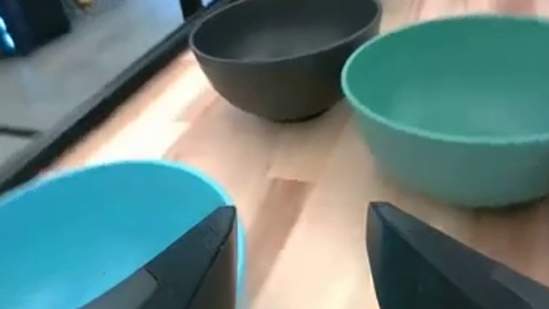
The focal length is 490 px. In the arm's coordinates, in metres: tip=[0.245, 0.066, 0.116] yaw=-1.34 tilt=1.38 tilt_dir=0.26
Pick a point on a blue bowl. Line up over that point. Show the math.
Blue bowl: pixel (53, 247)
Where the gripper would land: below the picture
Gap right in the picture ~ -0.129 m
Gap up in the picture ~ 0.104 m
Picture right, in the arm's axes = (cos(yaw), sin(yaw)) = (cos(-1.34), sin(-1.34)) = (0.229, -0.973)
Picture up, in the arm's axes = (-sin(yaw), cos(yaw)) = (0.973, 0.229)
Move = gap right * picture right + gap up * picture up = -0.129 * (0.229, -0.973) + 0.104 * (0.973, 0.229) = (0.072, 0.149) m
Target = tip + move = (0.245, 0.066) + (0.072, 0.149) = (0.317, 0.215) m
Length of the move = sqrt(0.072**2 + 0.149**2) = 0.165 m
Lined up before the move (within 0.02 m)? 0.165 >= 0.02, so no
